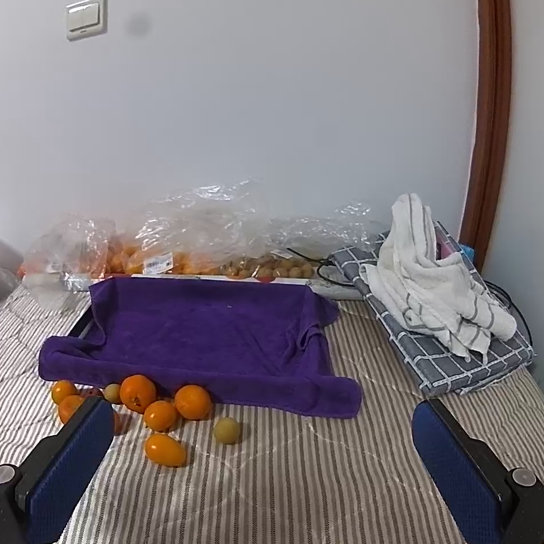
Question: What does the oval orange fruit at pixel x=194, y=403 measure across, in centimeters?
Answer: That'd be about 4.1 centimeters.

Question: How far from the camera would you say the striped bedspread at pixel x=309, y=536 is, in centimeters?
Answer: The striped bedspread at pixel x=309, y=536 sits about 25.3 centimeters away.

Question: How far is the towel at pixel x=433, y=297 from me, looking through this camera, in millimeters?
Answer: The depth is 433 millimeters.

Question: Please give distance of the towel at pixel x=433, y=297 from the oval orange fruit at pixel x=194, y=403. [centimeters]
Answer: My estimate is 32.9 centimeters.

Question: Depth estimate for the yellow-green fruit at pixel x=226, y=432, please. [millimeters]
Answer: Maybe 332 millimeters.

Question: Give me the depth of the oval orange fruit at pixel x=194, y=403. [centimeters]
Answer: That's 35.4 centimeters.

